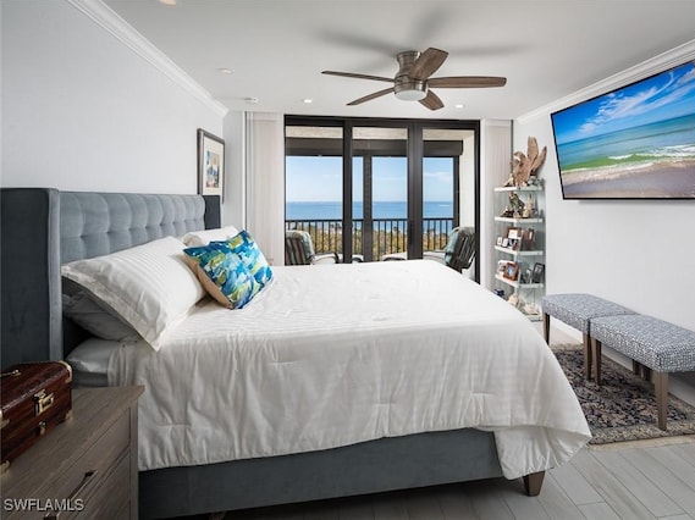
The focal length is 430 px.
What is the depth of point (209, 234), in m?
2.858
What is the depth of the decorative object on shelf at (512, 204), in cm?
519.1
